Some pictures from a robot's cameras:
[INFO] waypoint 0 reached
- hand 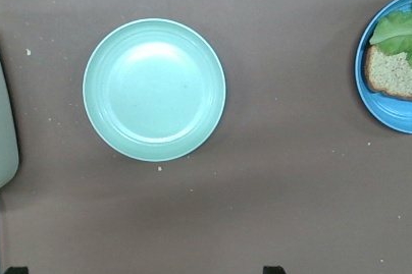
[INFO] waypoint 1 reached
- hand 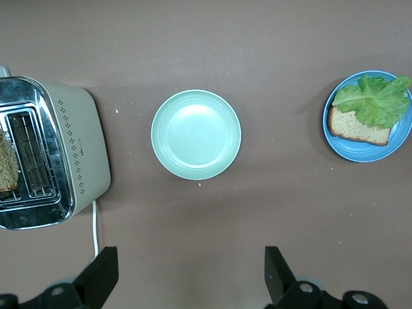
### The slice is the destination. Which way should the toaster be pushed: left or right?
Right

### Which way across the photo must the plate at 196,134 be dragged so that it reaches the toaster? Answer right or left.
Left

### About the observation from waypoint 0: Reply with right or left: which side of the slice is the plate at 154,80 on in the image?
Left

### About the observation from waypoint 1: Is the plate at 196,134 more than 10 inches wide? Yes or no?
No

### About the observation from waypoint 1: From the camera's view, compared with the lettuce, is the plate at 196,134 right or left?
Left

